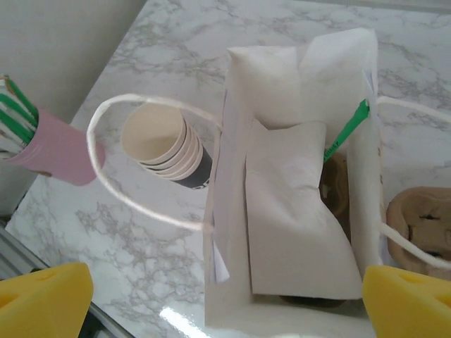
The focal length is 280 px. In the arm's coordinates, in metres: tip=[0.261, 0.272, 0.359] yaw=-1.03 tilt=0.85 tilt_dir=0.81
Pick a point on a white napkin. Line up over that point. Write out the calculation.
White napkin: pixel (301, 256)
Going straight down, the gripper lands at: (287, 280)
Gap right in the image ≈ 0.015 m
Gap up in the image ≈ 0.021 m
Image right, in the arm's axes = (cos(yaw), sin(yaw)) = (cos(-1.03), sin(-1.03)) = (0.515, -0.857)
Image up, in the arm's axes = (-sin(yaw), cos(yaw)) = (0.857, 0.515)
Move = gap right × image right + gap up × image up = 0.015 × (0.515, -0.857) + 0.021 × (0.857, 0.515) = (0.026, -0.002) m
Goal = tip + move = (0.261, 0.272) + (0.026, -0.002) = (0.287, 0.270) m
Distance to move = √(0.026² + (-0.002)²) = 0.026 m
Lined up to begin with (within 0.02 m)? 0.026 ≥ 0.02, so no
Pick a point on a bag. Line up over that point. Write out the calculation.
Bag: pixel (285, 87)
Going straight down, the gripper lands at: (287, 280)
Gap right in the image ≈ 0.019 m
Gap up in the image ≈ 0.166 m
Image right, in the arm's axes = (cos(yaw), sin(yaw)) = (cos(-1.03), sin(-1.03)) = (0.515, -0.857)
Image up, in the arm's axes = (-sin(yaw), cos(yaw)) = (0.857, 0.515)
Move = gap right × image right + gap up × image up = 0.019 × (0.515, -0.857) + 0.166 × (0.857, 0.515) = (0.152, 0.069) m
Goal = tip + move = (0.261, 0.272) + (0.152, 0.069) = (0.413, 0.341) m
Distance to move = √(0.152² + 0.069²) = 0.167 m
Lined up to begin with (within 0.02 m)? 0.167 ≥ 0.02, so no
